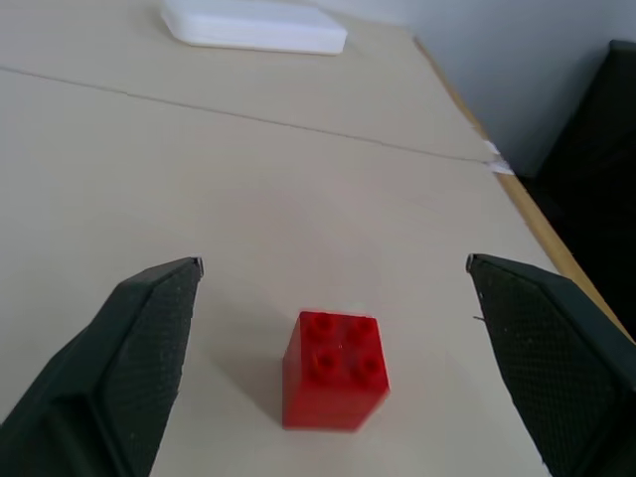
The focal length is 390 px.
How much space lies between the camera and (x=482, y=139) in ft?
1.272

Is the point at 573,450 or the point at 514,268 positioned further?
the point at 514,268

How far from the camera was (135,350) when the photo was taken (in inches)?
2.54

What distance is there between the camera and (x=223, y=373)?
14.8 cm

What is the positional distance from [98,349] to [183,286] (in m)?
0.031

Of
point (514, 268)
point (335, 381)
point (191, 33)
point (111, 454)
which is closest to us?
point (111, 454)

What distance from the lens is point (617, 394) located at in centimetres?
5.7

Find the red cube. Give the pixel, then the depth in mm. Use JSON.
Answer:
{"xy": [334, 368], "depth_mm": 125}

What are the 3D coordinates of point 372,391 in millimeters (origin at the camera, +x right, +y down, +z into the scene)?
(19, 49, 123)

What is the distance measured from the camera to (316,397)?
0.127 metres

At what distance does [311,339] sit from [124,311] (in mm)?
76

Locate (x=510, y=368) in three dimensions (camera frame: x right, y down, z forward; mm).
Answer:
(42, 28, 83)

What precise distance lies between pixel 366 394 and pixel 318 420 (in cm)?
2.7

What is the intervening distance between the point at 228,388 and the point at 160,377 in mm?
77

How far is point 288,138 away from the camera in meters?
0.295

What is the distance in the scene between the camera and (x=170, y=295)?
0.082 meters

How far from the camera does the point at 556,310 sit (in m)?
0.069

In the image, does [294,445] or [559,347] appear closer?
[559,347]
